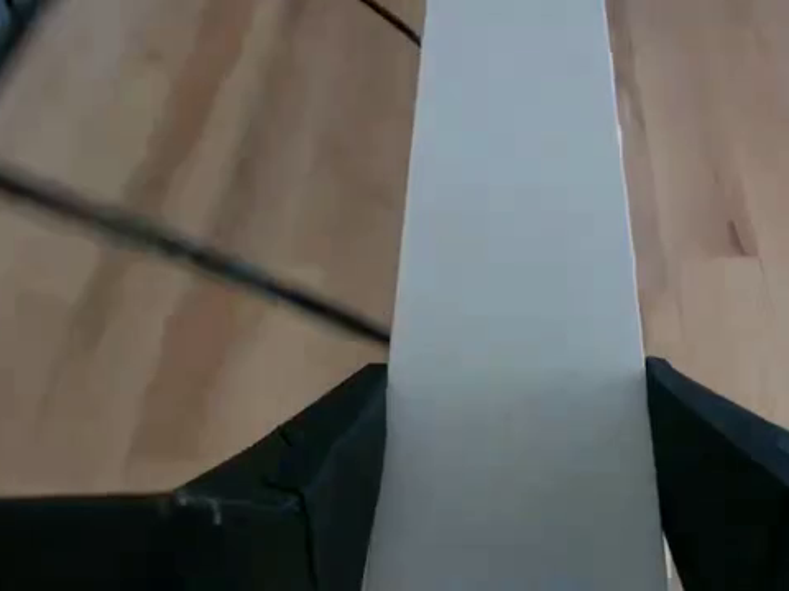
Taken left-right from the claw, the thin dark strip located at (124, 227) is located 0.171 m left.
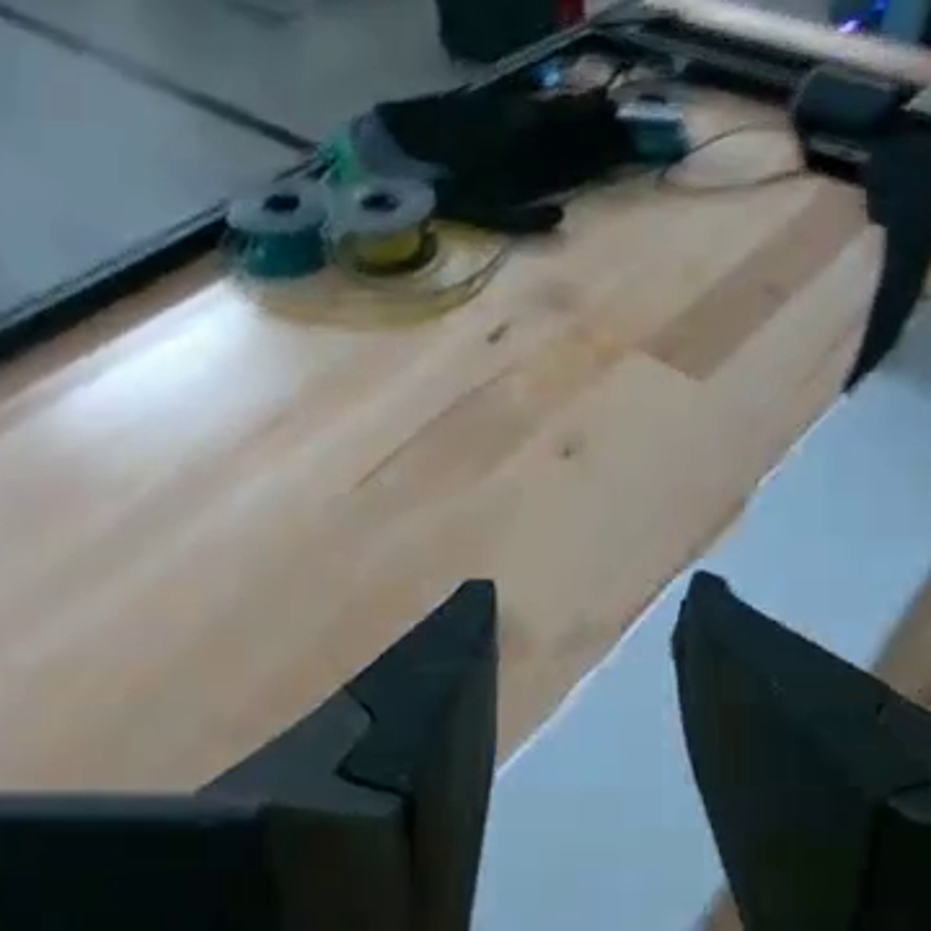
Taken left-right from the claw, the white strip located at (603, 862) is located 0.010 m right.
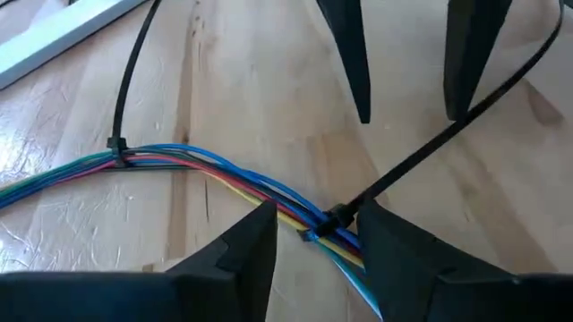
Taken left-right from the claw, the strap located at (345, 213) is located 0.013 m right.
